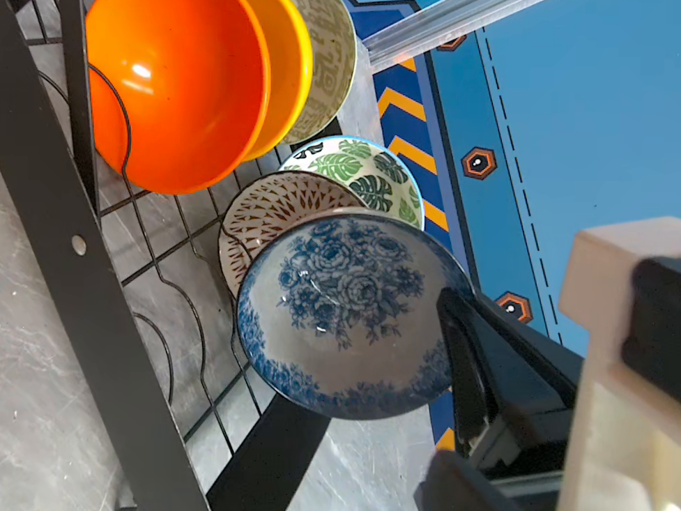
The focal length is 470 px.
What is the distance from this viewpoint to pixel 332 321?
0.995ft

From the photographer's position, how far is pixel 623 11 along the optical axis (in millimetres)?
703

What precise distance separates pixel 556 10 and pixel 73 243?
755 millimetres

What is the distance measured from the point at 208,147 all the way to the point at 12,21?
4.63 inches

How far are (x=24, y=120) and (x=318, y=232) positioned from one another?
16.5 centimetres

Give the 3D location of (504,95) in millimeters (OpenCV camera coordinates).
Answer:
(222, -219, 754)

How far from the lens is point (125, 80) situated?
0.241m

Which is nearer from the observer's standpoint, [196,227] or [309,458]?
[309,458]

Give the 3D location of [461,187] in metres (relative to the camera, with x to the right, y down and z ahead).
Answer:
(0.165, -0.097, 0.769)

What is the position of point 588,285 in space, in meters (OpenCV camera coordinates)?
(0.066, 0.007, 0.160)

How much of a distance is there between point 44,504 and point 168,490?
0.204 feet

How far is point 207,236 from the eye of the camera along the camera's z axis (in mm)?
332

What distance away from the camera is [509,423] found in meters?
0.200

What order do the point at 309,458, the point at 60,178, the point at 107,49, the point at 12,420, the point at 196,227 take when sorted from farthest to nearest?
the point at 196,227 > the point at 309,458 > the point at 107,49 > the point at 12,420 > the point at 60,178

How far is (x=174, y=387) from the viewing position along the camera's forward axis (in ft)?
0.871

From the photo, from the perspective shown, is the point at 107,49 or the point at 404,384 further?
the point at 404,384

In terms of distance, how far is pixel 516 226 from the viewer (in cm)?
73.6

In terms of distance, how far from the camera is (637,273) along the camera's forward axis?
146 millimetres

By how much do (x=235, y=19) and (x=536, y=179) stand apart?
59.2 cm

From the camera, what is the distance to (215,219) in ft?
1.116

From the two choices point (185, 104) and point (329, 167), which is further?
point (329, 167)

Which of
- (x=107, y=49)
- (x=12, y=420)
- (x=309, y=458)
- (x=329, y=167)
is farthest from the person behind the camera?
(x=329, y=167)

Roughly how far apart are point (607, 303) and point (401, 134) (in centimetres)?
68.7
